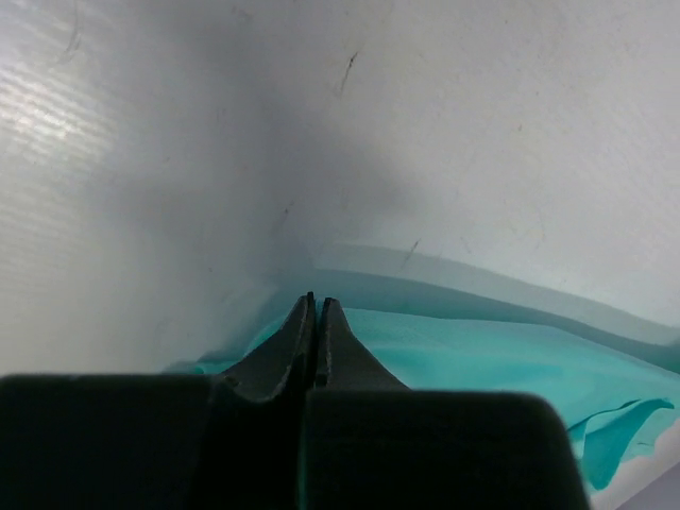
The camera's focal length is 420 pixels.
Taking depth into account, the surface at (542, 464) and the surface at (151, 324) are 161 mm apart.
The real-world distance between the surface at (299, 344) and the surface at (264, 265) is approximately 72 mm.
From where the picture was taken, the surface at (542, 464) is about 30 mm away.
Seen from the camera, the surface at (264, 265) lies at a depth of 165 mm.
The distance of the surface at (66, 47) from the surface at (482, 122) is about 138 mm.
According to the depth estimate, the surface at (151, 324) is 164 mm from the camera.
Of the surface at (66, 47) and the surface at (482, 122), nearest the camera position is the surface at (66, 47).
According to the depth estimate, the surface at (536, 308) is 250 mm from the camera.
